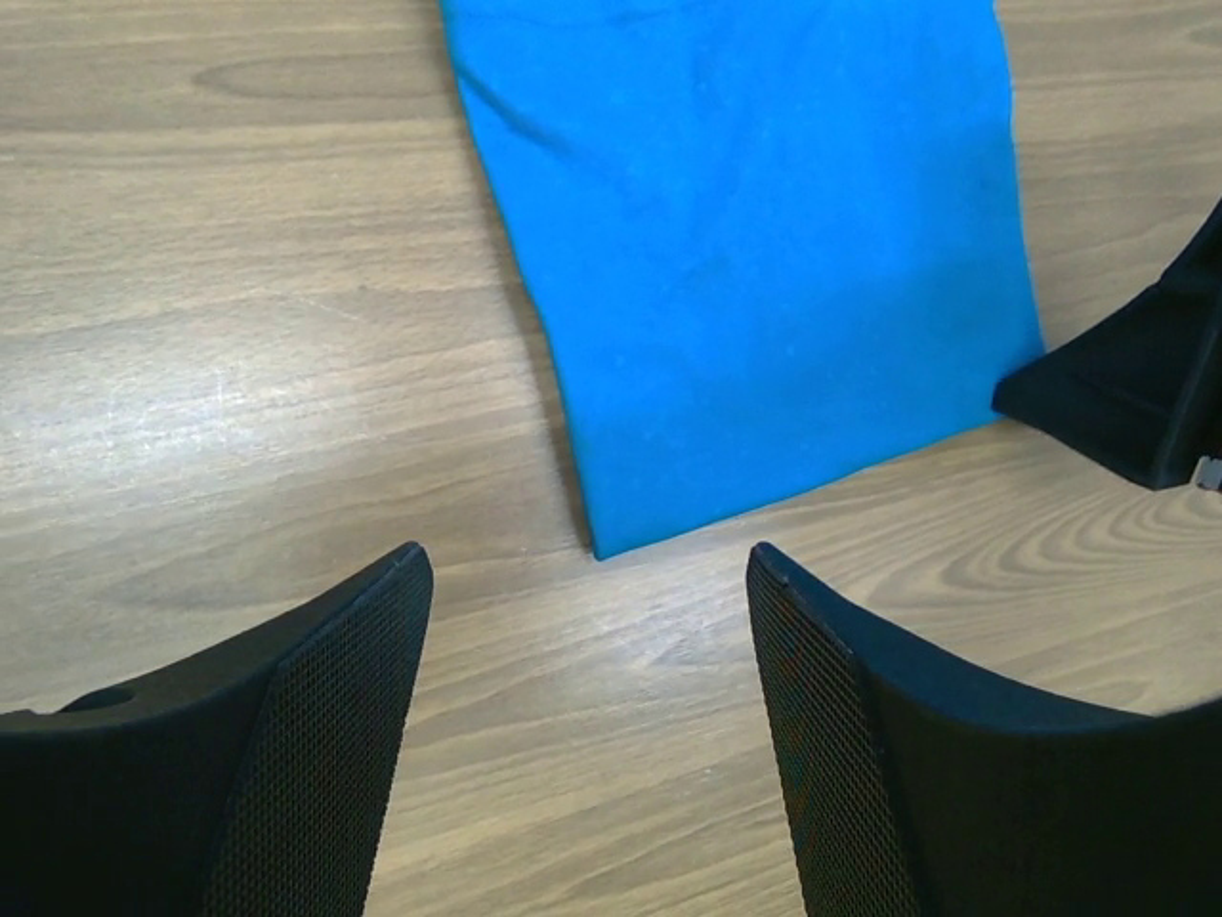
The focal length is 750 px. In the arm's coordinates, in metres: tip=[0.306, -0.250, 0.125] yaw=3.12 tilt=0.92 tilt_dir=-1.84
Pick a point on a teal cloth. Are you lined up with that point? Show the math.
Teal cloth: pixel (757, 199)
Where the gripper would land, going straight down: (502, 524)
Offset right in the picture ≈ 0.089 m
Offset up in the picture ≈ 0.114 m
Picture right, in the arm's axes = (cos(yaw), sin(yaw)) = (cos(3.12), sin(3.12)) = (-1.000, 0.022)
Picture up, in the arm's axes = (-sin(yaw), cos(yaw)) = (-0.022, -1.000)
Move = offset right × picture right + offset up × picture up = 0.089 × (-1.000, 0.022) + 0.114 × (-0.022, -1.000) = (-0.092, -0.112) m
Goal = tip + move = (0.306, -0.250) + (-0.092, -0.112) = (0.214, -0.362) m
Length of the move = √((-0.092)² + (-0.112)²) = 0.145 m
Lined up (within 0.02 m)? 0.145 ≥ 0.02, so no
